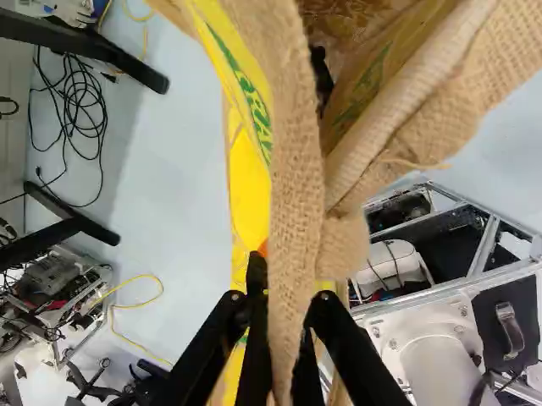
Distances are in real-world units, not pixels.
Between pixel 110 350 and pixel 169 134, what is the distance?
197.0 centimetres

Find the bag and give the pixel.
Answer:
[294, 160]

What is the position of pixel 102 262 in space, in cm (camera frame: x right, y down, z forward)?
(-110.5, 32.3, 124.8)

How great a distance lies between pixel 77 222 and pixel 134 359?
1348 mm

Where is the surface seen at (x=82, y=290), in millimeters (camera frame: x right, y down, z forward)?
(-1041, 421, 1044)

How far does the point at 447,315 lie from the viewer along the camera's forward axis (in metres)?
0.360

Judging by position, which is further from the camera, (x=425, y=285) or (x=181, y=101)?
(x=181, y=101)

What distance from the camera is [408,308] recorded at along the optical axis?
14.51 inches

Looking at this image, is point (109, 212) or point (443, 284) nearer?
point (443, 284)

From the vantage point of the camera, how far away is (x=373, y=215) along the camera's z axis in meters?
0.813

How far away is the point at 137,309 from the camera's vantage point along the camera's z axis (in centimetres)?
139.1

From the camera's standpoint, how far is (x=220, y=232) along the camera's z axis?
1.056m

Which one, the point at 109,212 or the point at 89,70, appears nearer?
the point at 89,70

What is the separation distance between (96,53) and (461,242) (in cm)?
128.2

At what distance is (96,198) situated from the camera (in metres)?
1.074

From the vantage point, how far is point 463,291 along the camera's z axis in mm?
350

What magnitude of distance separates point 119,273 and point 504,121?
2073mm

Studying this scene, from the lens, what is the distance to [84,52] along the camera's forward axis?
0.632 metres
